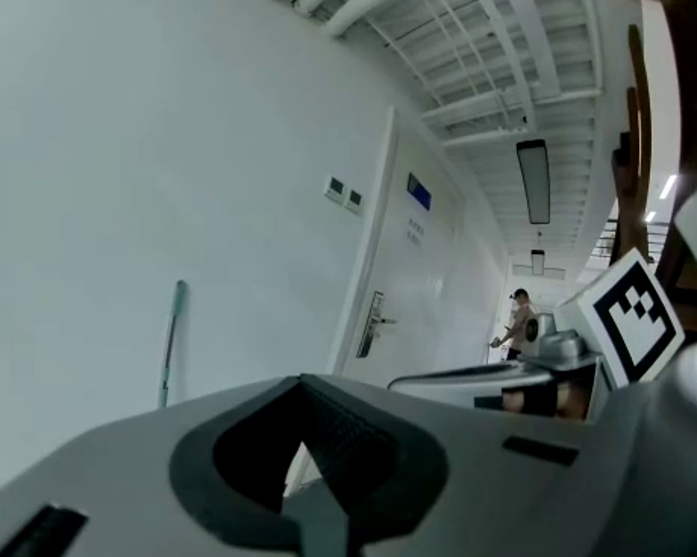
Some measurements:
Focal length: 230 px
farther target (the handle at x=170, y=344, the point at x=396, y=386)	the handle at x=170, y=344
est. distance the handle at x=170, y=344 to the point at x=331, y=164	84 centimetres
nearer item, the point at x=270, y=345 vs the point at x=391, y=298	the point at x=270, y=345
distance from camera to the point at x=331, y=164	84 centimetres
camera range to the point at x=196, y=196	52 centimetres
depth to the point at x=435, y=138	148 centimetres
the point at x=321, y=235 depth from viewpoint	86 centimetres
